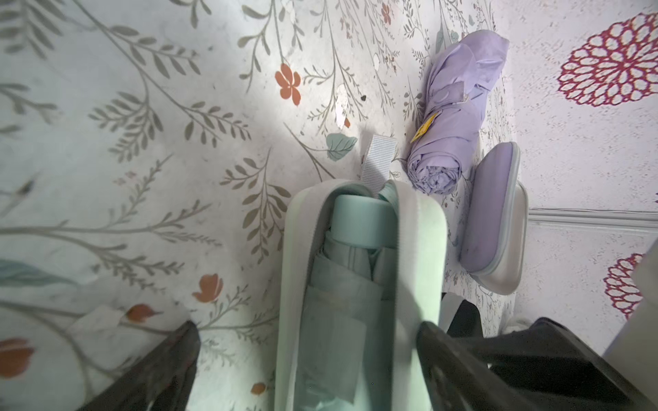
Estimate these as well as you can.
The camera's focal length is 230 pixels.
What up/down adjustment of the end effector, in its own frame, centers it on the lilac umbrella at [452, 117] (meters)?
Up: 0.061 m
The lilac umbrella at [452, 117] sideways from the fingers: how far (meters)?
Right: 0.118 m
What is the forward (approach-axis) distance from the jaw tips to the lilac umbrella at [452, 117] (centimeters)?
14.2 cm
